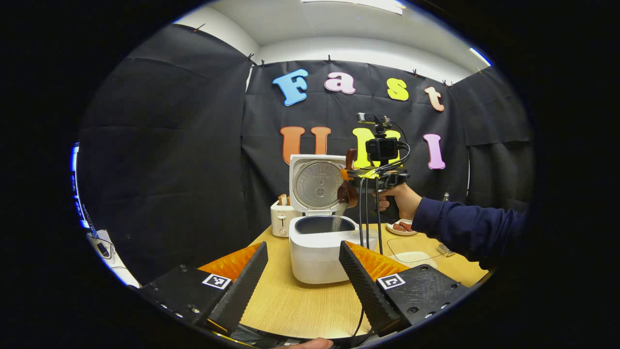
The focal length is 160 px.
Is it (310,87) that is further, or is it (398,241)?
(310,87)

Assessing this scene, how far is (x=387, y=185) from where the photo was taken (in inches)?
12.03

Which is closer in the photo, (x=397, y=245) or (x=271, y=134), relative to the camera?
(x=397, y=245)

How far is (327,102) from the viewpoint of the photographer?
92.1 centimetres

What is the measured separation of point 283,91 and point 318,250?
1.083 meters

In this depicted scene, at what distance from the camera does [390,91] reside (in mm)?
869

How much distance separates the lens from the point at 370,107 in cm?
90.5

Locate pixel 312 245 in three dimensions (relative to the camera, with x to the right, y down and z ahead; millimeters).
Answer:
(5, 159, 284)

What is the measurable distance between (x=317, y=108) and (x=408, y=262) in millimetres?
1051

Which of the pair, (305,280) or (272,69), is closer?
(305,280)

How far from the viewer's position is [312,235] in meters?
0.327

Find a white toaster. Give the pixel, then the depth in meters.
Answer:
(280, 218), 0.605 meters

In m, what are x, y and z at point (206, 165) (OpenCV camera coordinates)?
(-0.541, -0.067, 0.676)

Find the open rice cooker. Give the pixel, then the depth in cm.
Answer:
(319, 252), 28.3 cm

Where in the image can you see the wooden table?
[290,305]

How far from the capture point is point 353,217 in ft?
2.984

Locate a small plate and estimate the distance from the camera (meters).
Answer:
[401, 228], 0.661 meters

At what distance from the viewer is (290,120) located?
3.056 ft

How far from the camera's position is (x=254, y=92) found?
0.919 m

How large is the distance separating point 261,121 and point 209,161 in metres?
0.453

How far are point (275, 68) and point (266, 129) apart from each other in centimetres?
62.7
